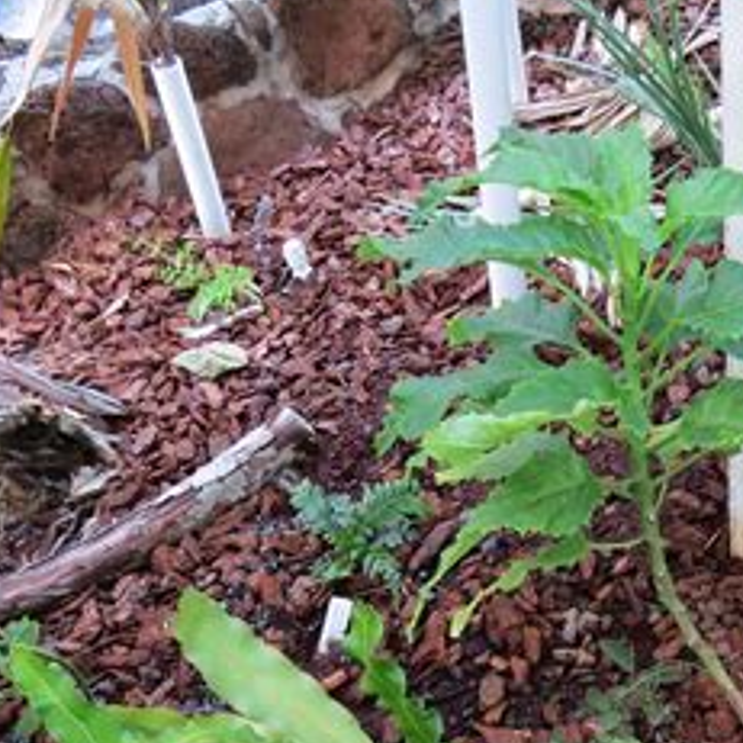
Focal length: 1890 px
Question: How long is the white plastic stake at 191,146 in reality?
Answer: 0.24 m

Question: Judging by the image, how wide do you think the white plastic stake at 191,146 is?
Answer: 0.04 m

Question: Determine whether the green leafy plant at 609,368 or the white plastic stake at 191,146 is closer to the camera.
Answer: the green leafy plant

